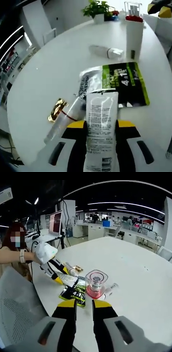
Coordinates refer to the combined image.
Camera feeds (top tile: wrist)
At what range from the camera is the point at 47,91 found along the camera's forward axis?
0.22 meters

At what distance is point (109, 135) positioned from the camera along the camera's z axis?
0.09 m

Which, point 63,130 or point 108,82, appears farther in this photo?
point 108,82

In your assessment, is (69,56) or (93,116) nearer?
(93,116)

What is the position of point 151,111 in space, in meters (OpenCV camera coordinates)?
(0.121, 0.048, 0.096)

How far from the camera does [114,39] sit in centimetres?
28.8

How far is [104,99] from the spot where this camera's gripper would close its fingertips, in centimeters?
3.5

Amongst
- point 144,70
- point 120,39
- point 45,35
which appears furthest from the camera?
point 45,35

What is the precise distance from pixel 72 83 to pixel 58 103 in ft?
0.21

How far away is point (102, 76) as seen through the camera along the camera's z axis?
17.4 centimetres

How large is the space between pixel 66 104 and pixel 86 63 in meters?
0.14

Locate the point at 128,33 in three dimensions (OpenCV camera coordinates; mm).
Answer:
(86, -116, 118)

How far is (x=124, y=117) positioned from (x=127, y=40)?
16.7 cm

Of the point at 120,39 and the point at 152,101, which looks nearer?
the point at 152,101

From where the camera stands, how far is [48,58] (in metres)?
0.38

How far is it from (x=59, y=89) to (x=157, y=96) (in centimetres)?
24.3

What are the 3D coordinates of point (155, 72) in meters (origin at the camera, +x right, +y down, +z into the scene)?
(0.176, -0.037, 0.132)

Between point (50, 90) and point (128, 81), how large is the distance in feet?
0.71

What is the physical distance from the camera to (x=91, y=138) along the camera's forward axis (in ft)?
0.30

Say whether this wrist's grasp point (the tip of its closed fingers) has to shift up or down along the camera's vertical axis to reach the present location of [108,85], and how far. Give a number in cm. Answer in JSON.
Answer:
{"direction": "up", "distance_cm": 5.5}

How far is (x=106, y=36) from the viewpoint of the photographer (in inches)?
13.01

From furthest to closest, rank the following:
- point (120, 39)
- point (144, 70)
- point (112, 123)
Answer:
point (120, 39) → point (144, 70) → point (112, 123)

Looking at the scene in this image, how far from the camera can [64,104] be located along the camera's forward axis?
0.17m

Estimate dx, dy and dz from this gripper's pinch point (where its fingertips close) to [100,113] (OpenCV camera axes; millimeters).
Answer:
(5, -9, -7)

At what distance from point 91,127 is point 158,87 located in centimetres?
16.5

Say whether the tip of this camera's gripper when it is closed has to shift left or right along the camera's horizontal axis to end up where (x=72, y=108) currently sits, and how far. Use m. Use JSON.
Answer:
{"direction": "left", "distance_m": 0.042}

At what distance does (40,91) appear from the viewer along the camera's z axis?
0.24m
